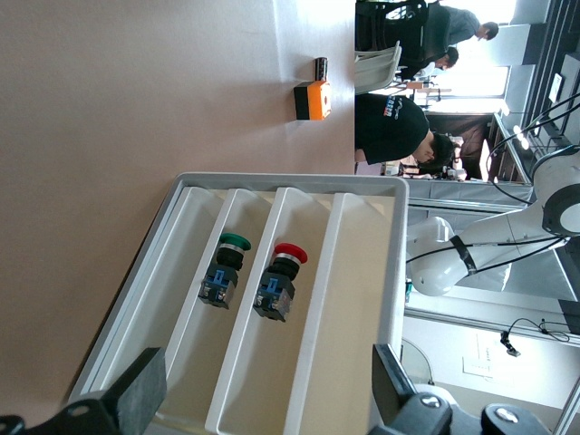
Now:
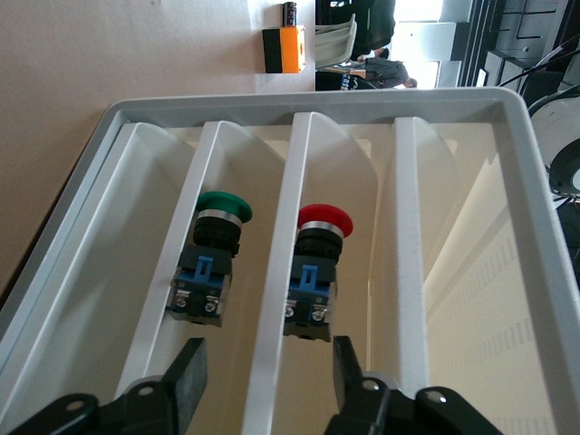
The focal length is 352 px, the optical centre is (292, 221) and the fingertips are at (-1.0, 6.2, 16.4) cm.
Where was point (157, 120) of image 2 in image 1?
[203, 185]
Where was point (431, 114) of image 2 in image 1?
[359, 191]
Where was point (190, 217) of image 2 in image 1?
[215, 246]
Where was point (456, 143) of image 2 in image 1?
[381, 205]
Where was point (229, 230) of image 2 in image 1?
[235, 256]
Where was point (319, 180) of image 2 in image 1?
[300, 223]
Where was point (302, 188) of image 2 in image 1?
[275, 234]
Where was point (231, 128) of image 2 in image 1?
[244, 192]
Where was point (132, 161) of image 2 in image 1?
[188, 208]
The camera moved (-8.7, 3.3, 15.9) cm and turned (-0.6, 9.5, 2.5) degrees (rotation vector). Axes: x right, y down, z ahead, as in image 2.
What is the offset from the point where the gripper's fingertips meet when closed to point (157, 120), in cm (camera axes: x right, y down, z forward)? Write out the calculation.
Same point in image 1: (203, 185)
Lens distortion: small
Without the rotation = (203, 185) rotated by (0.6, -9.5, -2.5) degrees = (136, 185)
Shift in y = 185 - 120 = 65 px
Pixels from centre = 185 - 221 = -36 px
Depth = (focal length * move down - pixels from centre * move ahead) / shift = (352 * 3.3 - (-36) * 15.9) / 65 = (1161.6 - (-572.4)) / 65 = 1734 / 65 = 26.7 cm
Right of the camera = (x - centre x) * depth / focal length = (157 - 292) * 26.7 / 352 = -10.2 cm
Down from the camera = (y - centre y) * depth / focal length = (120 - 221) * 26.7 / 352 = -7.7 cm
Offset = (right, down, depth) - fingertips = (-10.2, -7.7, 26.7) - (-1.0, 6.2, 16.4) = (-9.2, -13.9, 10.3) cm
Between the fingers? no
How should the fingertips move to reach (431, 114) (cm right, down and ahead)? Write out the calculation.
Same point in image 1: (359, 191)
Lens distortion: small
Without the rotation = (359, 191) rotated by (0.6, -9.5, -2.5) degrees = (298, 186)
Shift in x = 298 - 431 = -133 px
Pixels from centre = 298 - 292 = 6 px
Depth = (focal length * move right - pixels from centre * move ahead) / shift = (352 * (-8.7) - 6 * 15.9) / (-133) = (-3062.4 - 95.4) / (-133) = -3157.8 / (-133) = 23.7 cm
Right of the camera = (x - centre x) * depth / focal length = (431 - 292) * 23.7 / 352 = 9.4 cm
Down from the camera = (y - centre y) * depth / focal length = (114 - 221) * 23.7 / 352 = -7.2 cm
Offset = (right, down, depth) - fingertips = (9.4, -7.2, 23.7) - (-1.0, 6.2, 16.4) = (10.4, -13.4, 7.3) cm
Between the fingers? no
